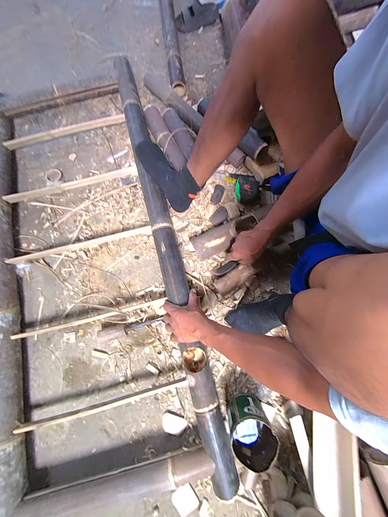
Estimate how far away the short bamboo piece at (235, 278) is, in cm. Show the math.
Opposite edges: (216, 292), (255, 267)
True size ≈ 14.3 cm
Size in the image = sqrt((255 - 216)^2 + (292 - 267)^2) = 46 px
Focal length ≈ 190 px
Depth = focal length * true size / size in the image = 190 * 14.3 / 46 = 59.1 cm
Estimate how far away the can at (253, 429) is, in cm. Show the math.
Opposite edges: (234, 396), (267, 470)
True size ≈ 20.3 cm
Size in the image = sqrt((267 - 234)^2 + (470 - 396)^2) = 81 px
Depth = focal length * true size / size in the image = 190 * 20.3 / 81 = 47.6 cm
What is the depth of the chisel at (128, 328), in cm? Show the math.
Opposite edges: (97, 337), (162, 316)
True size ≈ 20.6 cm
Size in the image = sqrt((162 - 97)^2 + (337 - 316)^2) = 68 px
Depth = focal length * true size / size in the image = 190 * 20.6 / 68 = 57.6 cm
